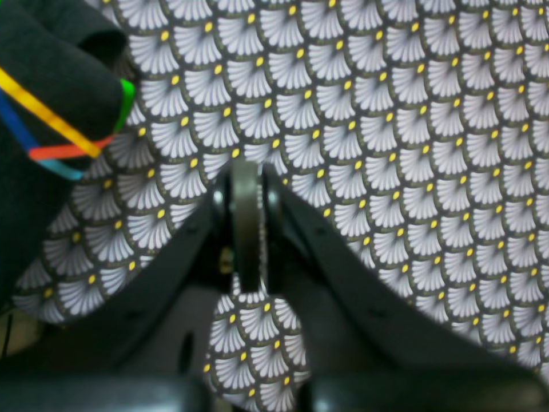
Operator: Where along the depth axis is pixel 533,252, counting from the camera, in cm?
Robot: Around 25.8 centimetres.
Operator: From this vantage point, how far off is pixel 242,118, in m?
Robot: Around 0.203 metres.
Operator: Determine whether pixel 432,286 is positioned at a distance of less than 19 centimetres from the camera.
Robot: Nope.
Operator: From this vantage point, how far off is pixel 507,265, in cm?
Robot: Around 25.5 centimetres.
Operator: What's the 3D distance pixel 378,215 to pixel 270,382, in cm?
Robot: Around 14.3 centimetres.
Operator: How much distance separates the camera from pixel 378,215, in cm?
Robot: Around 23.0 centimetres.
